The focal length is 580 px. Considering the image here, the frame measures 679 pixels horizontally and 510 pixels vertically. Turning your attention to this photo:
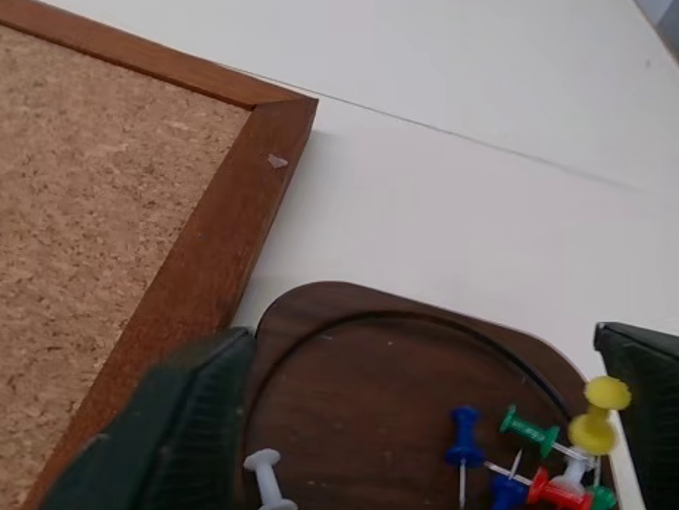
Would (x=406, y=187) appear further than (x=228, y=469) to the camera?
Yes

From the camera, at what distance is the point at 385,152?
0.232 meters

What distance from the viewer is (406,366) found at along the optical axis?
0.152 m

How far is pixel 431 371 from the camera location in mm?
153

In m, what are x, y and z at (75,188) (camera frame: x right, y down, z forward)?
(-0.069, -0.017, 0.156)

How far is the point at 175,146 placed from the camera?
0.179 meters

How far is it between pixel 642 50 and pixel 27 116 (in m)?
0.417

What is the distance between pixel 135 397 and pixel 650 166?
296mm

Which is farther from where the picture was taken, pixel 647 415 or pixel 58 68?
pixel 58 68

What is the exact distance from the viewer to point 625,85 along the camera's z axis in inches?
14.29

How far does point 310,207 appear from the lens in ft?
0.635

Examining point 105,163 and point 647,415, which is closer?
point 647,415

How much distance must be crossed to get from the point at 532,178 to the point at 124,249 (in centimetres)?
17.5

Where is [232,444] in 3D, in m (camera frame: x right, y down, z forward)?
(-0.017, 0.030, 0.091)

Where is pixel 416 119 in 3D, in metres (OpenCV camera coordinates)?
(0.034, -0.059, 0.256)

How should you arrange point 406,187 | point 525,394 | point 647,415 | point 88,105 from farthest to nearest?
point 406,187
point 88,105
point 525,394
point 647,415

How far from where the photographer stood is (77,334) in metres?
0.127

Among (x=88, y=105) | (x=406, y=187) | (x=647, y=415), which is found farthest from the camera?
(x=406, y=187)

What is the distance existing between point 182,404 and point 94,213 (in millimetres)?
97

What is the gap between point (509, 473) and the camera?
137 mm

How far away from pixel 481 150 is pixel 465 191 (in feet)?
0.116

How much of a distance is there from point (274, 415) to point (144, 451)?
0.069 meters

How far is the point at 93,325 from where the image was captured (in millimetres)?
129
